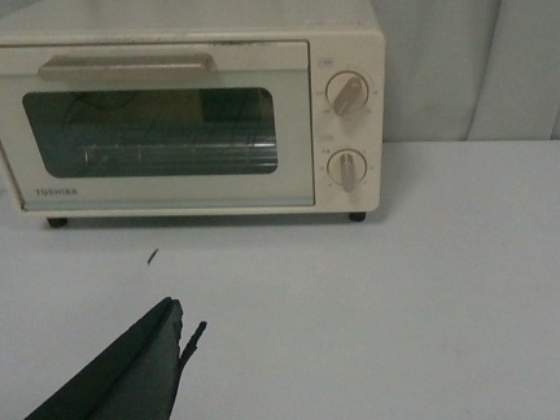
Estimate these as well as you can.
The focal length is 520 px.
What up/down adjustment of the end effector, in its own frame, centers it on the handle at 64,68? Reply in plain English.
The up/down offset of the handle at 64,68 from the tool axis, in the gripper frame, is 6 cm down.
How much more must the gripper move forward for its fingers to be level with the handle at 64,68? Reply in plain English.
Measured along the approach axis, the fingertips are short of the handle at 64,68 by 33 cm.
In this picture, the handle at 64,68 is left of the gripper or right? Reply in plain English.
The side of the gripper that the handle at 64,68 is on is the left.
